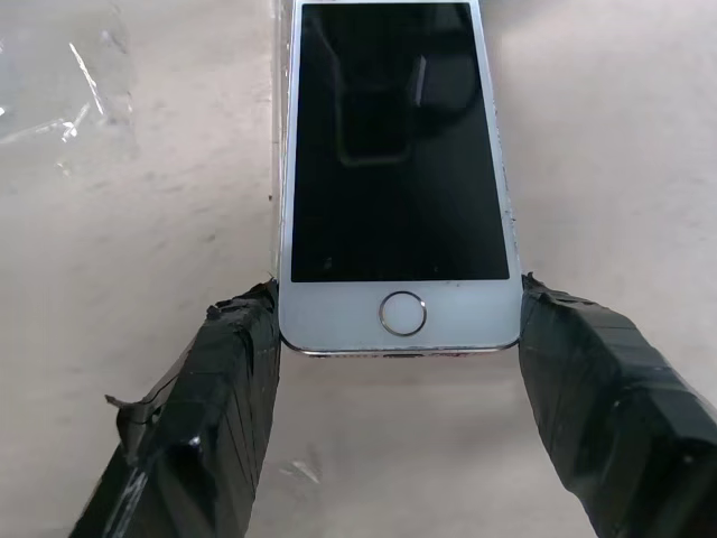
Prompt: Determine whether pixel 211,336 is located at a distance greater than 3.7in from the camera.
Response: no

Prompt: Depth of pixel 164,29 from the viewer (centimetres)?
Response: 14.7cm

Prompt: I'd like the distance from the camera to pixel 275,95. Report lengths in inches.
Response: 5.6in

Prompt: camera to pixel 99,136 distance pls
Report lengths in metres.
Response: 0.137m

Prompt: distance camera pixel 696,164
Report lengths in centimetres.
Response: 13.5cm

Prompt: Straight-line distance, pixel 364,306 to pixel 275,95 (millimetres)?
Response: 82mm

